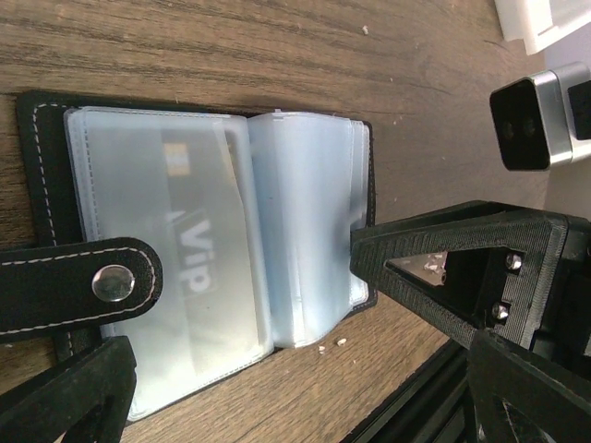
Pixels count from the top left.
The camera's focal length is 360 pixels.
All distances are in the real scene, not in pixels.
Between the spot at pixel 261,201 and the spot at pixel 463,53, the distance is 0.265 m.
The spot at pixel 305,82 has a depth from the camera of 0.177 m.
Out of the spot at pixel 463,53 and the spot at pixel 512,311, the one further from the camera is the spot at pixel 463,53.
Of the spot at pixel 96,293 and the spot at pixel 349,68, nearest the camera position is the spot at pixel 96,293.
